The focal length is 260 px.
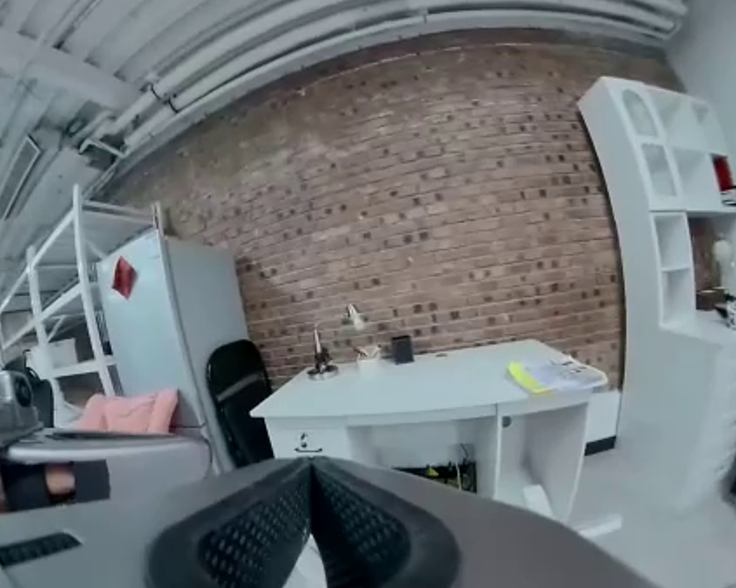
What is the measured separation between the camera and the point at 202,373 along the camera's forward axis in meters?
0.95

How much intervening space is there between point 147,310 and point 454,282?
144.5 cm

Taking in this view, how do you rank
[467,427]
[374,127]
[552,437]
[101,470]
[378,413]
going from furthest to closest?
[374,127] → [467,427] → [552,437] → [378,413] → [101,470]

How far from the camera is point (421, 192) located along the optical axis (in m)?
1.34

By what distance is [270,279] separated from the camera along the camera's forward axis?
4.769ft

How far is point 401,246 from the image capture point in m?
1.36

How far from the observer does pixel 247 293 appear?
147.3 cm

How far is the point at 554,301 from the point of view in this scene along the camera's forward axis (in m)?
1.27

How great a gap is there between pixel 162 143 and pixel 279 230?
4.399 feet

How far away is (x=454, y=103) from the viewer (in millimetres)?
1298

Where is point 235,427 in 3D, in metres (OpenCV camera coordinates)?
(-0.588, 0.602, 0.987)

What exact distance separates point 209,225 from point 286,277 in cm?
66.4

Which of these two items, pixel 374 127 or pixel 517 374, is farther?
pixel 374 127

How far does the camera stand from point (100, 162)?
1.37m

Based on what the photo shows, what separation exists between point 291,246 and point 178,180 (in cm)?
106.8

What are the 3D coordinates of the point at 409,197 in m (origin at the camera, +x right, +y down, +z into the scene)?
(0.220, -0.495, 1.349)

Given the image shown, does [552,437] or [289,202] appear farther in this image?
[289,202]

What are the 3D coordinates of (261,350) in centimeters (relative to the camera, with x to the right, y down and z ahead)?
(-63.8, 33.7, 146.5)

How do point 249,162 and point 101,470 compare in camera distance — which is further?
point 249,162

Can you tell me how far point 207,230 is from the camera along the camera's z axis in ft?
4.94

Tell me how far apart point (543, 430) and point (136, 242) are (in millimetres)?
1991

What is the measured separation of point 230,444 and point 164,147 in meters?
2.16

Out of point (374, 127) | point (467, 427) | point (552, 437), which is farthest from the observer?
point (374, 127)
